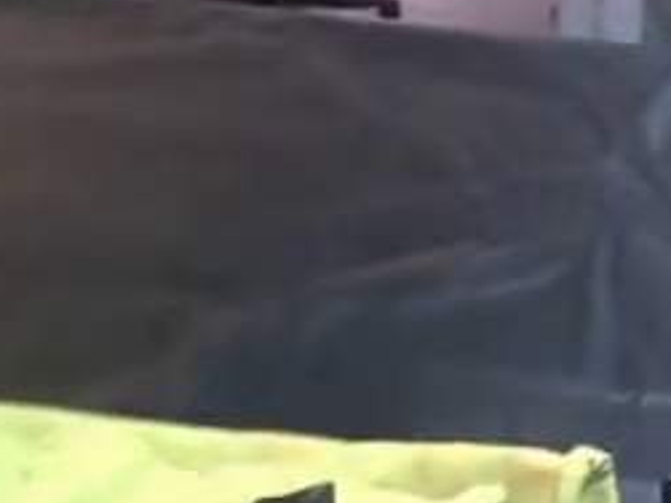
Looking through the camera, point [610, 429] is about 11 in away.
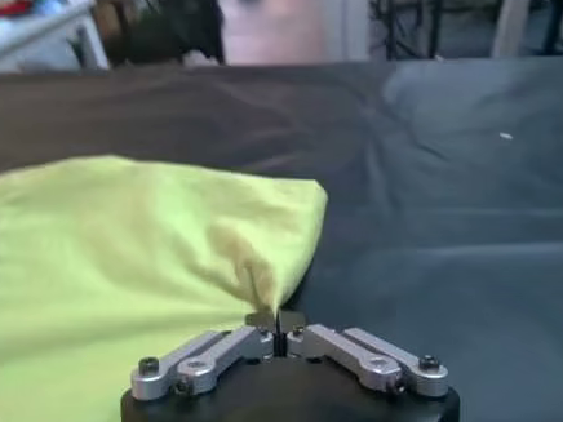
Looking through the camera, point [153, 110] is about 19 in away.
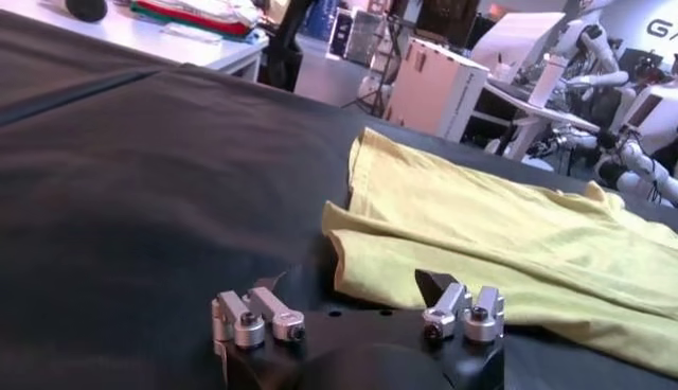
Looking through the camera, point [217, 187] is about 12 in away.
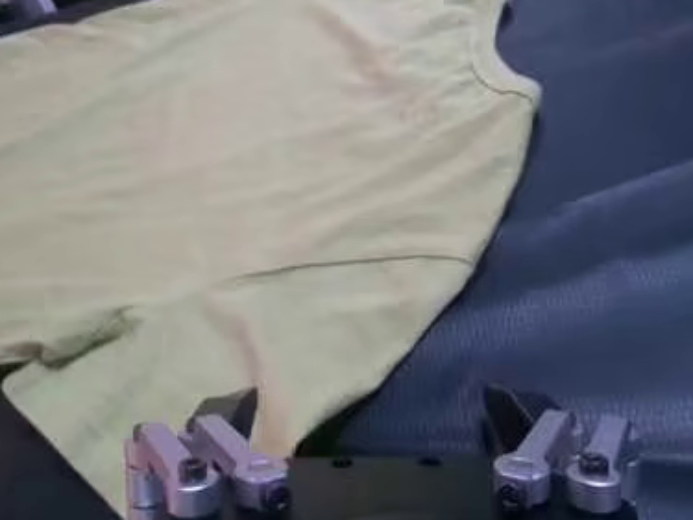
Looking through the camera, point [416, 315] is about 10 in away.
